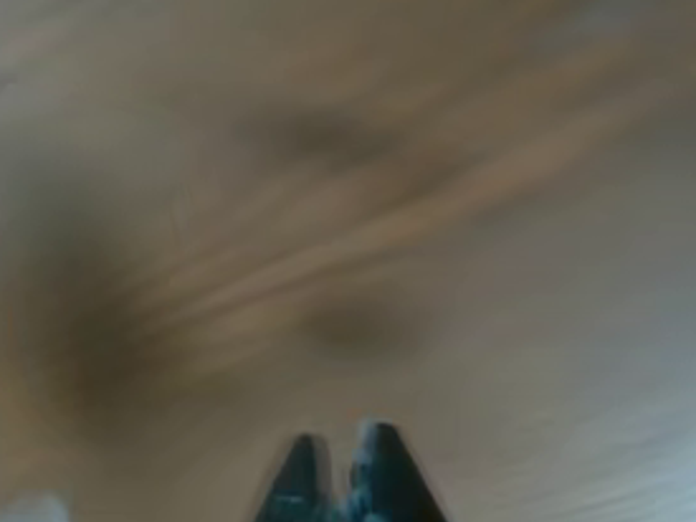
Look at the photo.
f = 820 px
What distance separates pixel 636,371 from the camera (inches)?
12.1 in
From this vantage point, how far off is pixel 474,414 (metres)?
0.347 m
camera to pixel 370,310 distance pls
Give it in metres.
0.367 m
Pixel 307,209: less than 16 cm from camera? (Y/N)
N
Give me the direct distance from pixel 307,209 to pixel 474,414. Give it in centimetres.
11.6 cm
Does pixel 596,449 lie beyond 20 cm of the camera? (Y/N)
Y
